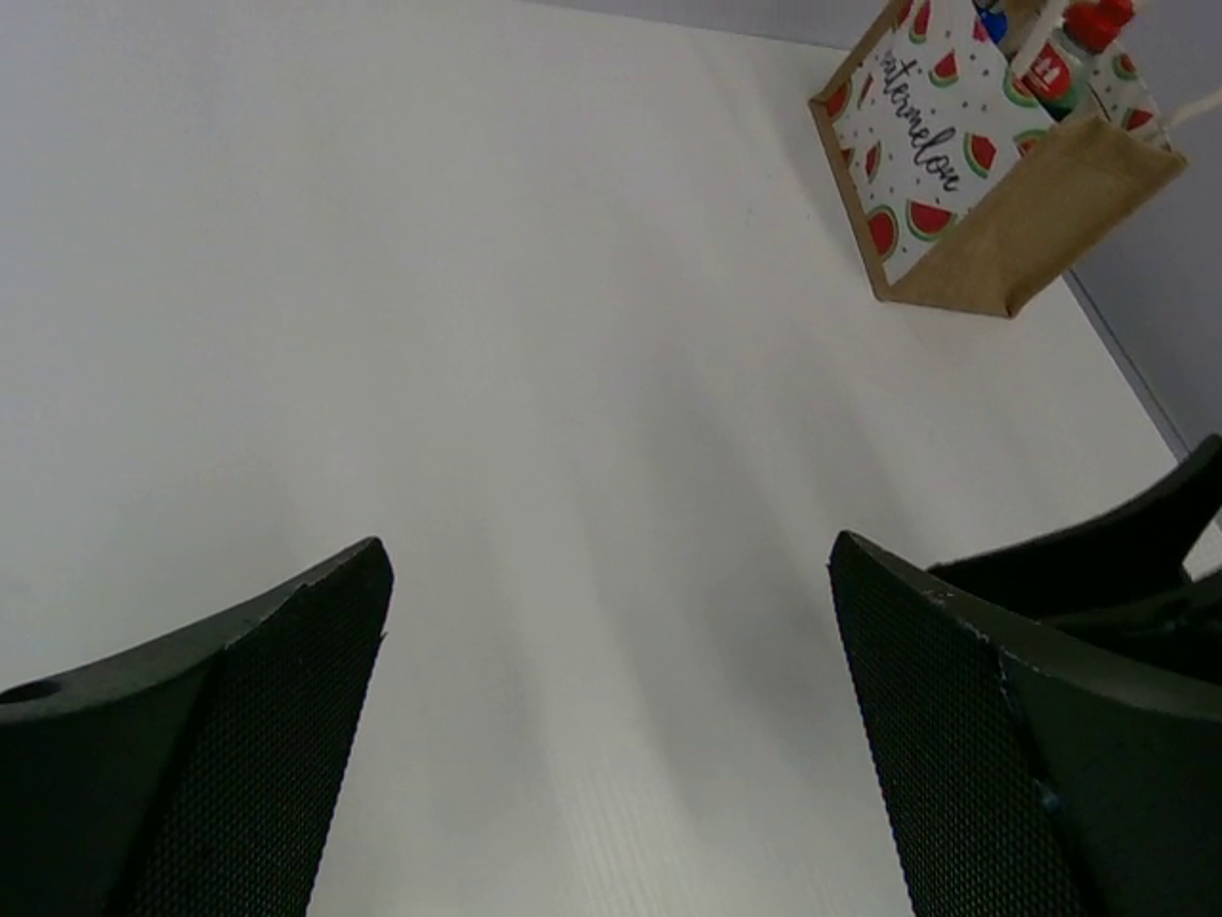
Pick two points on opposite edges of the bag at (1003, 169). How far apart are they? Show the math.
Actual size ≈ 24.5 cm
Opposite edges: (836, 70), (1105, 230)
Size in the image = √((1105 - 836)² + (230 - 70)²) = 313 px
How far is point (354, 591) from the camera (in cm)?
12.9
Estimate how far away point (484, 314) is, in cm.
41.8
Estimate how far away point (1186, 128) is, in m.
0.659
